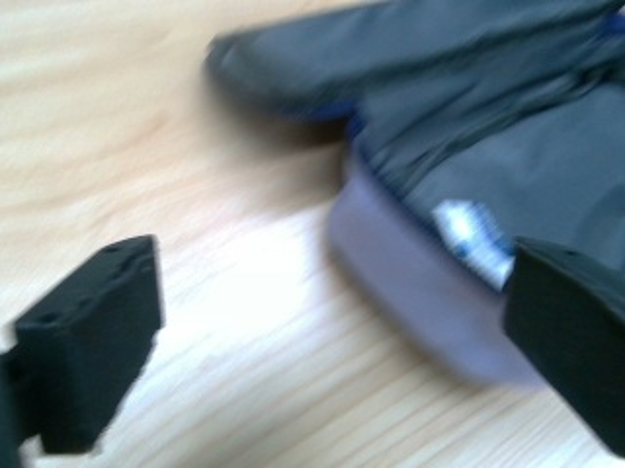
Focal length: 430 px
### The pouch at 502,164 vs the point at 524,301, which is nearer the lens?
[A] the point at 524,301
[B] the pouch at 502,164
A

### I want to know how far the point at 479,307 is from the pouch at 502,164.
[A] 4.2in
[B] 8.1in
A

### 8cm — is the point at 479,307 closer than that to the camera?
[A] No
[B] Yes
A

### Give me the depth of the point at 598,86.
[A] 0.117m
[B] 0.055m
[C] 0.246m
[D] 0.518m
C

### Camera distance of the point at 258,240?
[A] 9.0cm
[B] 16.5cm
B

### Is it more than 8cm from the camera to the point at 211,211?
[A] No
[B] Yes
B

